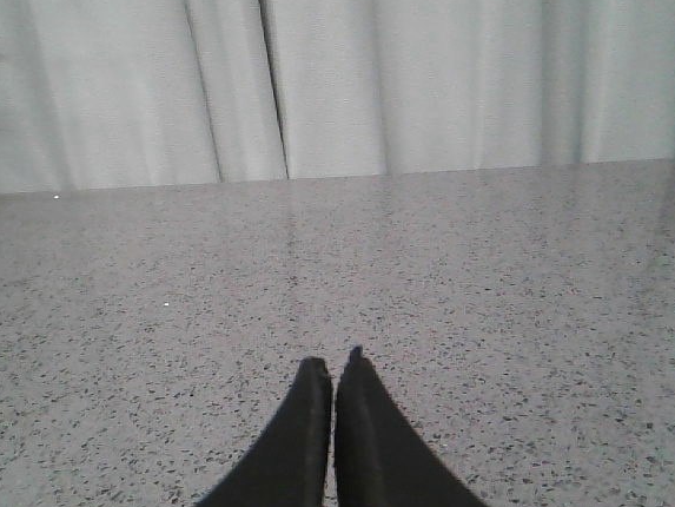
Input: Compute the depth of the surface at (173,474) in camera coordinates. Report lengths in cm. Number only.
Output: 23.2
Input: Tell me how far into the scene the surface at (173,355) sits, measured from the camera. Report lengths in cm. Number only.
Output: 31.0
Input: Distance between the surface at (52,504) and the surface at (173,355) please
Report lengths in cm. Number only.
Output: 9.8
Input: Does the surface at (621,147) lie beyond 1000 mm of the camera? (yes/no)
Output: no
